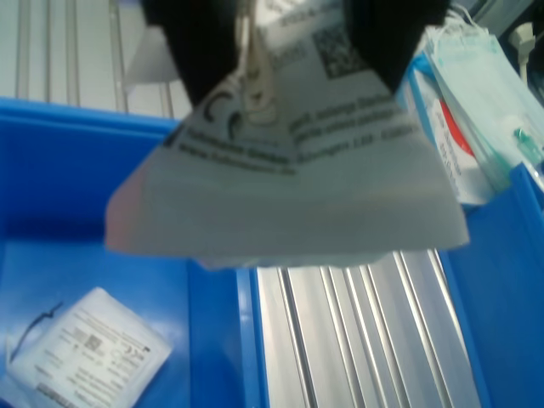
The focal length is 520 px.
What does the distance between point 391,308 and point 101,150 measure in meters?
0.28

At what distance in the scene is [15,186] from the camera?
1.137ft

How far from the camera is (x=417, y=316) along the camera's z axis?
47.1 centimetres

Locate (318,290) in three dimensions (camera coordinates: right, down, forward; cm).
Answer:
(4.0, 7.9, 44.6)

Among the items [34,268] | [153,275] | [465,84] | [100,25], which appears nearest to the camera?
[34,268]

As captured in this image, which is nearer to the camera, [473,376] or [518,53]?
[473,376]

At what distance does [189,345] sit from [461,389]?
0.24m

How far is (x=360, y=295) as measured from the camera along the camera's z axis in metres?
0.46

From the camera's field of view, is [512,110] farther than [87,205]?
Yes

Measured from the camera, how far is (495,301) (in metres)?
0.46

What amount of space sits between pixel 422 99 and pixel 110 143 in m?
0.34

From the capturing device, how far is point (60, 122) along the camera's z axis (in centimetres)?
30.6

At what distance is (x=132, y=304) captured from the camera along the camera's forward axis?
38.3cm

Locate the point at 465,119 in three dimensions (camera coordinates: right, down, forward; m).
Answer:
(0.196, -0.080, 0.529)

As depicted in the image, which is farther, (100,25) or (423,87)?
(423,87)

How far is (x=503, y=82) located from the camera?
1.884 feet

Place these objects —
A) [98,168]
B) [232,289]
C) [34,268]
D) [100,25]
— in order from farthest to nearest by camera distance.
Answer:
[100,25]
[34,268]
[98,168]
[232,289]

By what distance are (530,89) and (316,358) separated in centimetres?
49.3

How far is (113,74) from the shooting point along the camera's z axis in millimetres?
481

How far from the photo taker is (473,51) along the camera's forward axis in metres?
0.58

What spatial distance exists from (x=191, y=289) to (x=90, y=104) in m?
0.19

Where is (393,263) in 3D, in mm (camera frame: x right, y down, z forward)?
(114, 61, 491)

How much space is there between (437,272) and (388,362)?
113 mm
